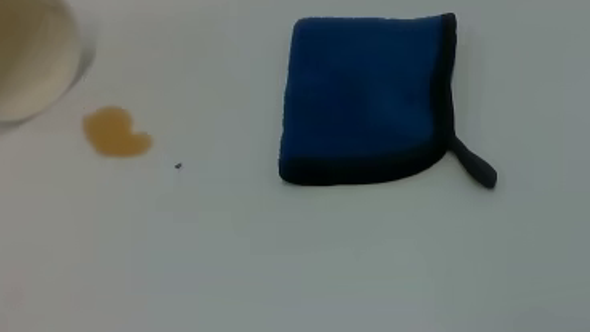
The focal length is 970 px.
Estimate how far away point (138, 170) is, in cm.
60.2
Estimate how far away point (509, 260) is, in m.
0.55
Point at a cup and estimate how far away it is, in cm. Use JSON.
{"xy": [5, 48], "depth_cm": 62.3}
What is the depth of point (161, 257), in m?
0.57
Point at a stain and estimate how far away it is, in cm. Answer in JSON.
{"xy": [116, 135], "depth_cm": 61.7}
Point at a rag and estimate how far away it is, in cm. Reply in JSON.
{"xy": [366, 98], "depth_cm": 60.2}
